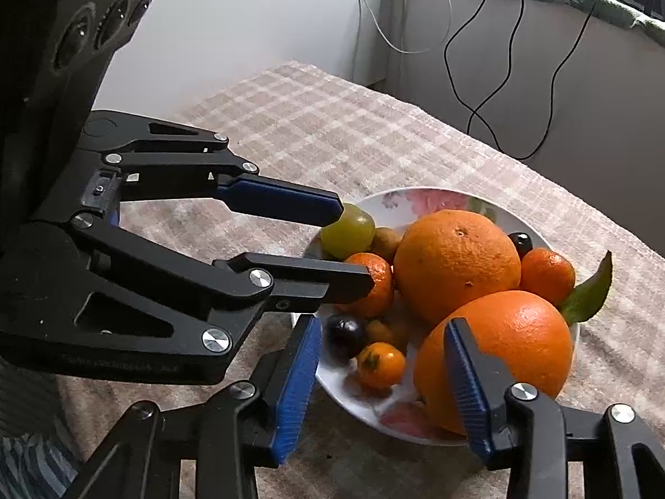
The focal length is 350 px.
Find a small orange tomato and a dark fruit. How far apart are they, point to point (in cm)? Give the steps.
Small orange tomato: pixel (381, 363), depth ≈ 15.7 cm
Dark fruit: pixel (347, 335), depth ≈ 17.3 cm
Gap in the image plane ≈ 2.0 cm
Depth gap = 17.3 - 15.7 = 1.6 cm
Straight-line distance = sqrt(gap in the image plane^2 + depth gap^2) = sqrt(2.0^2 + 1.6^2) = 2.6 cm
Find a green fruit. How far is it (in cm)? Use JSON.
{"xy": [347, 236], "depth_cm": 20.0}
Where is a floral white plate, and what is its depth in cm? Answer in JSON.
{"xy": [397, 413], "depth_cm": 15.5}
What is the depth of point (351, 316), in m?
0.182
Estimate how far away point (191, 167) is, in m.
0.125
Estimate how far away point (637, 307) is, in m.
0.227
